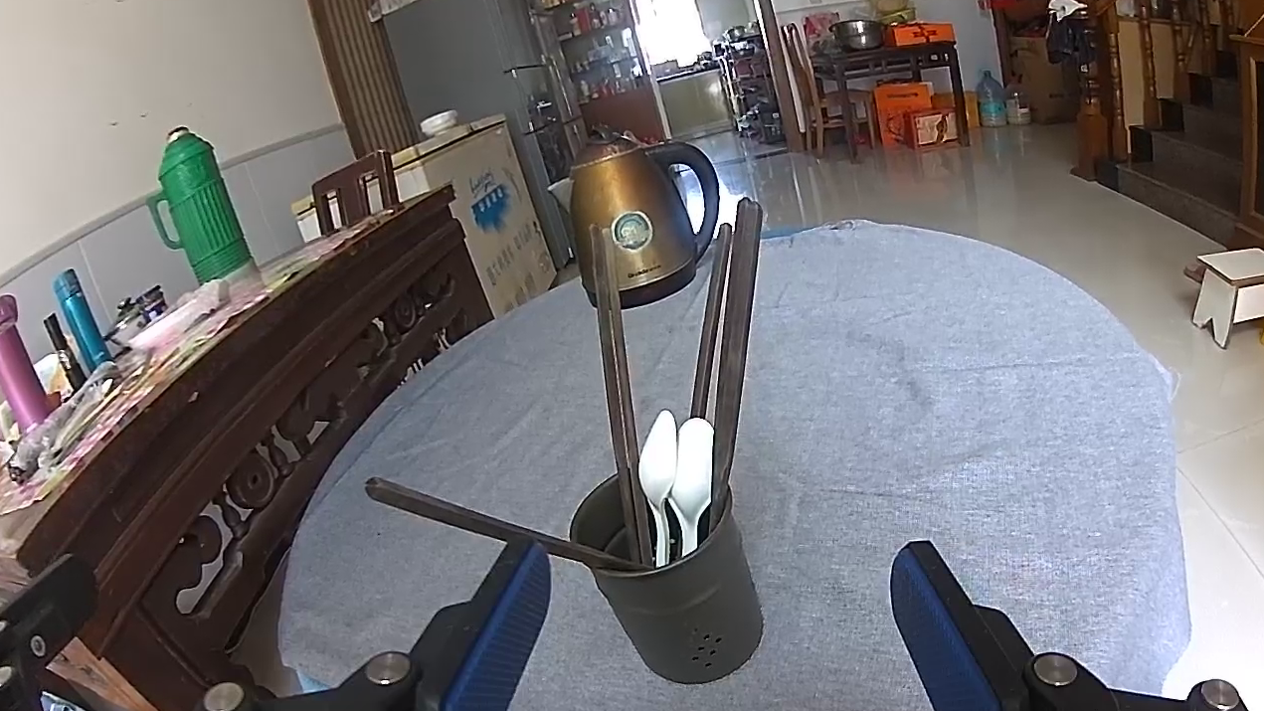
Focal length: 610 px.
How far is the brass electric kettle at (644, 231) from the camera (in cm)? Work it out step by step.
True span ≈ 21.4 cm
Edges: (644, 145), (644, 303)
Apparent span = 303 − 145 = 158 px
Depth = focal length × true span ÷ apparent span = 610 × 21.4 ÷ 158 = 82.6 cm
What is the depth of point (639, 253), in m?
0.776
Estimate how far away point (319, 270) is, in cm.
67.0
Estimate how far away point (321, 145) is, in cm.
203.7
